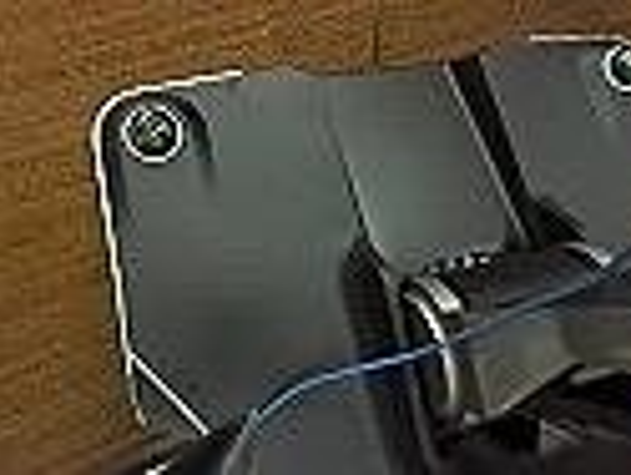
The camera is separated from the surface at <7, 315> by 65 cm.
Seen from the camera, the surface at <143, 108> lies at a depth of 42 cm.
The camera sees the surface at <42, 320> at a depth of 65 cm.
